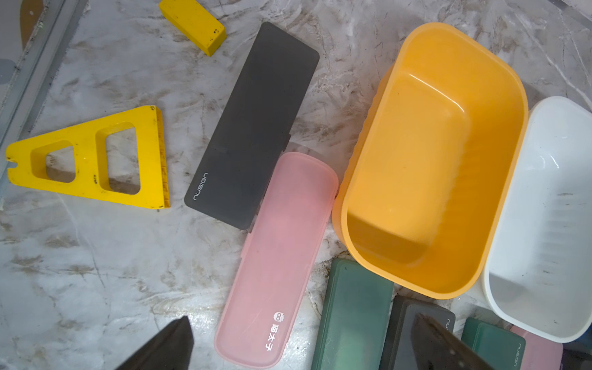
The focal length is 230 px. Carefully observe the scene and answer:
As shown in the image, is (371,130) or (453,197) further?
(453,197)

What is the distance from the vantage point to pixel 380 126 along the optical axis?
0.284 metres

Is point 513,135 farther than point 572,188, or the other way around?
point 572,188

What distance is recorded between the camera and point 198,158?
0.821 ft

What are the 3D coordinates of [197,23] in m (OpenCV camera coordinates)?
(-0.101, -0.154, 0.247)

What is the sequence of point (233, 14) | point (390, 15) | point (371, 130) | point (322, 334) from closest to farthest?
point (371, 130), point (322, 334), point (233, 14), point (390, 15)

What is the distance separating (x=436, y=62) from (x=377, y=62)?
0.066m

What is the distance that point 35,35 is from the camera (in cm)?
25.2

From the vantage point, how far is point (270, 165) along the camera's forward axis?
0.238 meters

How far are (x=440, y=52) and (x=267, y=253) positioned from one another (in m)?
0.281

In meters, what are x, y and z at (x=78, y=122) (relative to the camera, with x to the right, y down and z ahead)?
(-0.213, -0.057, 0.234)

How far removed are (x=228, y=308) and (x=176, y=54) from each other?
256mm

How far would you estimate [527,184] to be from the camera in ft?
1.027

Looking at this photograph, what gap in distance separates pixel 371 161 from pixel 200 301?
0.796ft

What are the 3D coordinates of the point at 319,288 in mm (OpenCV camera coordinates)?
(27, 113, 258)

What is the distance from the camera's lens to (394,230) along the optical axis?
276 millimetres

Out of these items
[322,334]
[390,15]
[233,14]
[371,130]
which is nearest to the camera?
[371,130]

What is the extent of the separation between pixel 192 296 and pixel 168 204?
0.093m

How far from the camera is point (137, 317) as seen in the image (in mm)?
228

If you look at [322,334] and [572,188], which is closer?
[322,334]

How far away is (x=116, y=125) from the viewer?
0.226m

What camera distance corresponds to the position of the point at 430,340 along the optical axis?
7.7cm

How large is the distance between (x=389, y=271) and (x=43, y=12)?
1.448 feet
